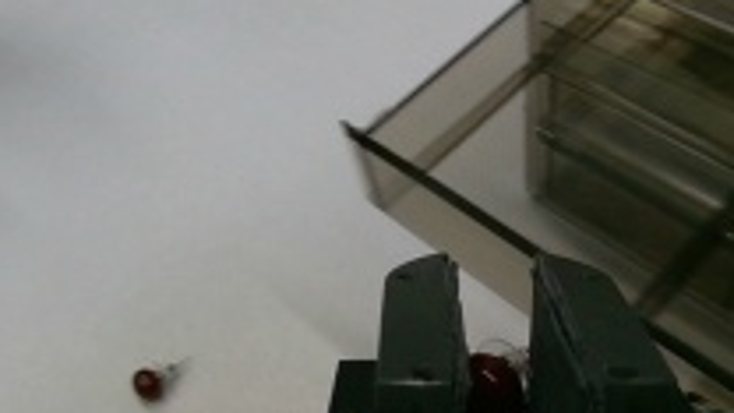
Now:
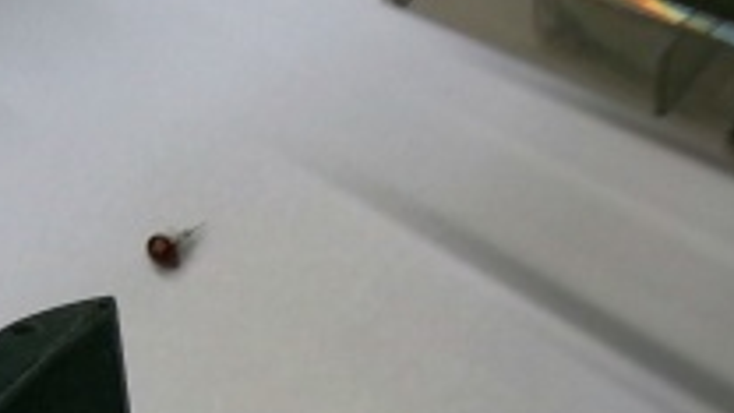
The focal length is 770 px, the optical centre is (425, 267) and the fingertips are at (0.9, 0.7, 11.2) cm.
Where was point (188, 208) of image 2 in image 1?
[177, 338]
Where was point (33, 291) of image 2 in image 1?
[24, 406]
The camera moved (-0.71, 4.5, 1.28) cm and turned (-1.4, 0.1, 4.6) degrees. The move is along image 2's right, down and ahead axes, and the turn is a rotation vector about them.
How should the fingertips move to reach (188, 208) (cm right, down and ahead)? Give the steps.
In image 1: (177, 338)
Lens distortion: small
Corrected for the turn = (177, 338) rotated by (1.4, -0.1, -4.6) degrees = (182, 339)
Shift in y = 339 - 208 = 131 px
Pixels from centre = 339 - 267 = 72 px
Depth = (focal length * move down - pixels from centre * move ahead) / shift = (770 * 4.5 - 72 * 1.28) / 131 = (3465 - 92.16) / 131 = 3372.84 / 131 = 25.7 cm
Right of the camera = (x - centre x) * depth / focal length = (188 - 425) * 25.7 / 770 = -7.9 cm
Down from the camera = (y - centre y) * depth / focal length = (208 - 267) * 25.7 / 770 = -2.0 cm
Offset = (right, down, depth) - fingertips = (-7.9, -2.0, 25.7) - (0.9, 0.7, 11.2) = (-8.8, -2.7, 14.5) cm
Between the fingers? no
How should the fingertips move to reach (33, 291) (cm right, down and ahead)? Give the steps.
In image 1: (24, 406)
Lens distortion: small
Corrected for the turn = (24, 406) rotated by (1.4, -0.1, -4.6) degrees = (36, 418)
Shift in y = 418 - 291 = 127 px
Pixels from centre = 418 - 267 = 151 px
Depth = (focal length * move down - pixels from centre * move ahead) / shift = (770 * 4.5 - 151 * 1.28) / 127 = (3465 - 193.28) / 127 = 3271.72 / 127 = 25.8 cm
Right of the camera = (x - centre x) * depth / focal length = (33 - 425) * 25.8 / 770 = -13.1 cm
Down from the camera = (y - centre y) * depth / focal length = (291 - 267) * 25.8 / 770 = 0.8 cm
Offset = (right, down, depth) - fingertips = (-13.1, 0.8, 25.8) - (0.9, 0.7, 11.2) = (-14.0, 0.1, 14.6) cm
Between the fingers? no
